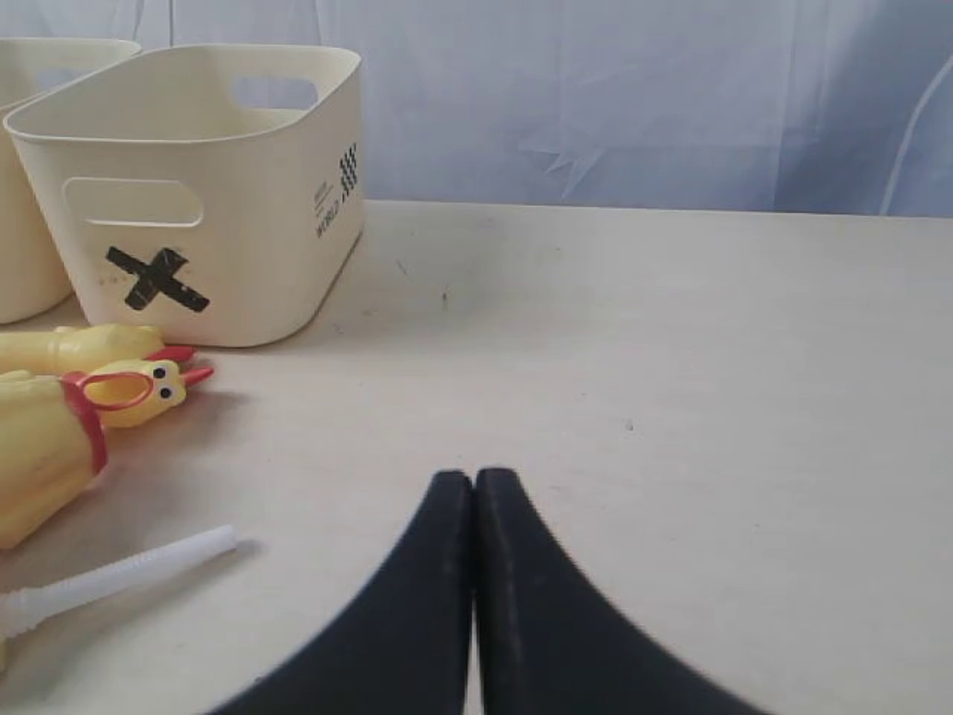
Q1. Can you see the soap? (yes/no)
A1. No

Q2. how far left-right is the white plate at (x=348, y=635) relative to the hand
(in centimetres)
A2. Not in this picture

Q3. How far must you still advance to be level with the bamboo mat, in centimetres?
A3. No bamboo mat in this image

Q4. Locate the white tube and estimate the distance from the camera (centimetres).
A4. (x=127, y=572), 32.2 cm

